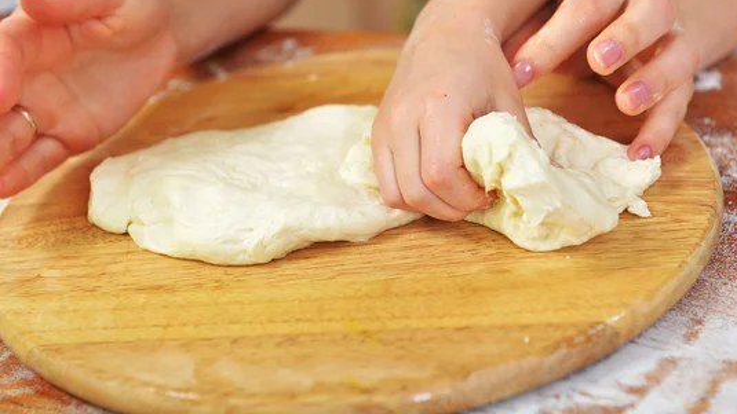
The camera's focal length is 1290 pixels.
For my depth test, please say which of the spot at pixel (79, 158) and the spot at pixel (314, 218) is the farther object. Answer in JSON. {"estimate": "spot at pixel (79, 158)"}
What distance is the raw dough from the camera at in inches? Answer in JSON. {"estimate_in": 25.6}
How far is the spot at pixel (7, 57) from where the picture was taken in inches? Answer in JSON. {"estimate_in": 25.3}
Give me the range from the camera to the spot at pixel (411, 219). I need it in inches. Answer in JSON. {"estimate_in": 24.9}
Straight-line distance, the raw dough @ (345, 191) to the spot at pixel (79, 158) in inches? Answer in JSON. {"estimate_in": 6.8}
How far is the spot at pixel (7, 57) located from the spot at pixel (314, 218) in inches? Answer in JSON. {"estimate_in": 6.9}
